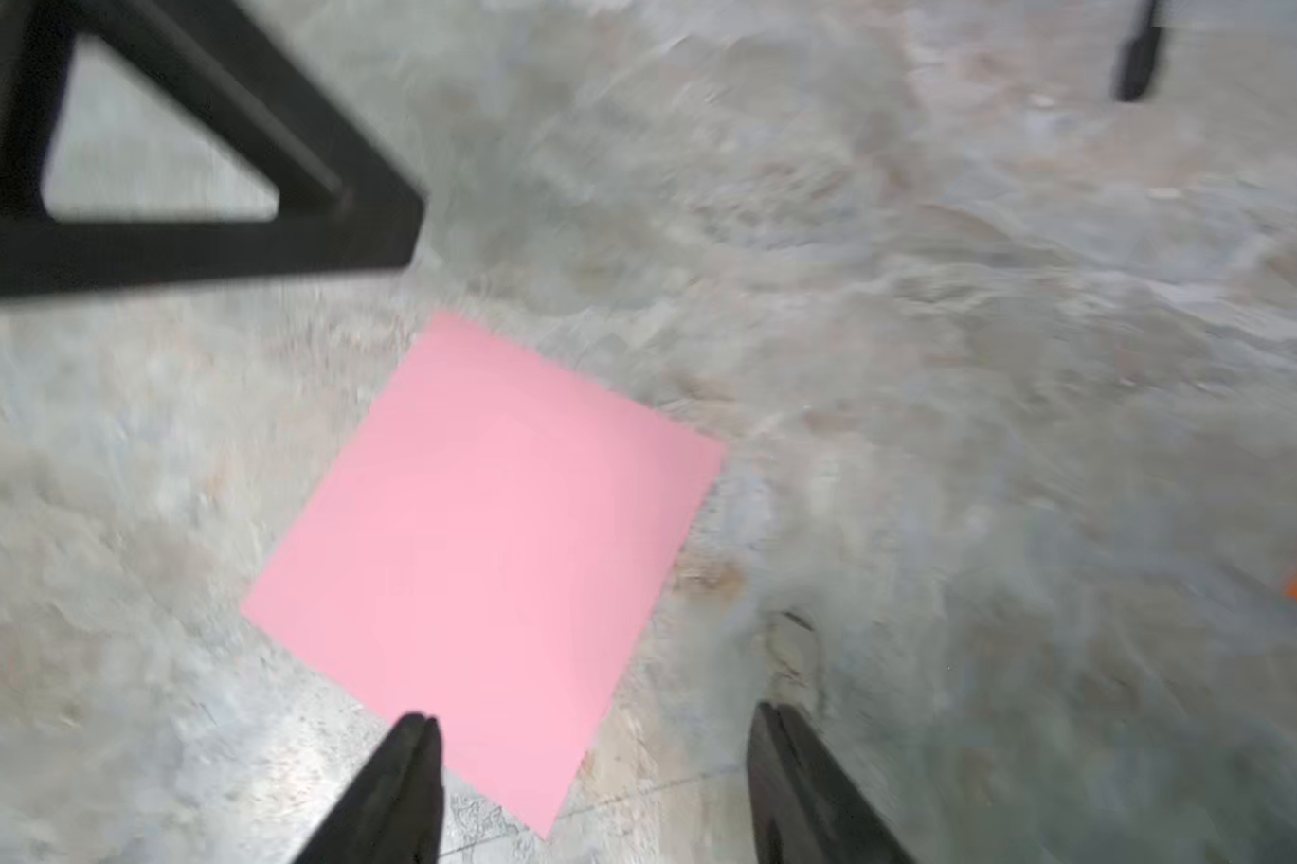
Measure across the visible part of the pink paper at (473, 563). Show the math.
Real span ~ 12.1 cm
Edges: (318, 488), (635, 641)
Span in pixels = sqrt((635 - 318)**2 + (641 - 488)**2) = 352 px
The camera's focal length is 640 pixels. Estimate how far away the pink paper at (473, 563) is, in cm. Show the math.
Depth = focal length * real span / span in pixels = 640 * 12.1 / 352 = 22.0 cm
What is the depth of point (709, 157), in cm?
26.0
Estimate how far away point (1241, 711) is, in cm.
16.7
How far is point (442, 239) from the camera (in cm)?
26.4
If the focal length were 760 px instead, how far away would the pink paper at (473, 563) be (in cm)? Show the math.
Depth = focal length * real span / span in pixels = 760 * 12.1 / 352 = 26.1 cm
